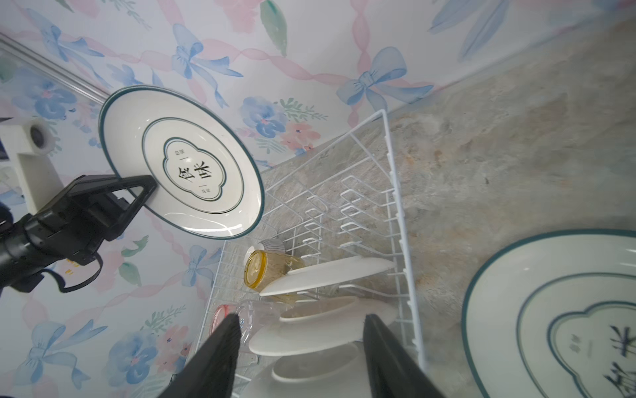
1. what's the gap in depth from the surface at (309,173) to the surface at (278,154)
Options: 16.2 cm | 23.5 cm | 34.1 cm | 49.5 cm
16.2 cm
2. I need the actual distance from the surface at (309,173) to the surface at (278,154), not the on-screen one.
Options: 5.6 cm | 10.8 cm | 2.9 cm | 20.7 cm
20.7 cm
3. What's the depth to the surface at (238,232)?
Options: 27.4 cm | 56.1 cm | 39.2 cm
27.4 cm
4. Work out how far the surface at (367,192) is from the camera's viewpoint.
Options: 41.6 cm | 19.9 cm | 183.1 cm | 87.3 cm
41.6 cm
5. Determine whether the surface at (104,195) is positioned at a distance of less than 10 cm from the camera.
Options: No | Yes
No
